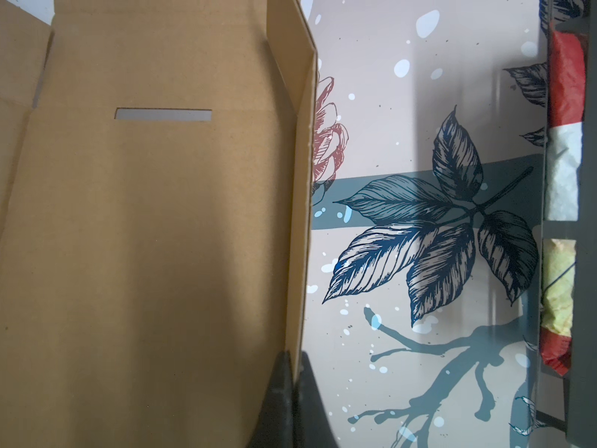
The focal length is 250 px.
So how far away from us is the spot at pixel (100,146) in this picture? Round it. Don't use digits.
Answer:
fourteen centimetres
So how far away from us is the spot at pixel (128,267) in this picture? Round it. Don't use digits.
Answer:
thirteen centimetres
So how far away from us is the spot at pixel (248,85) in this picture? Round it. Don't use digits.
Answer:
fourteen centimetres
So how far away from us is the spot at pixel (112,345) in this picture? Round it. Don't use digits.
Answer:
twelve centimetres
So how far away from us is the spot at pixel (228,301) in this picture? Round it. Don't use digits.
Answer:
twelve centimetres
So how far away from us is the spot at pixel (13,96) in this picture? Round it. Don't use digits.
Answer:
fourteen centimetres
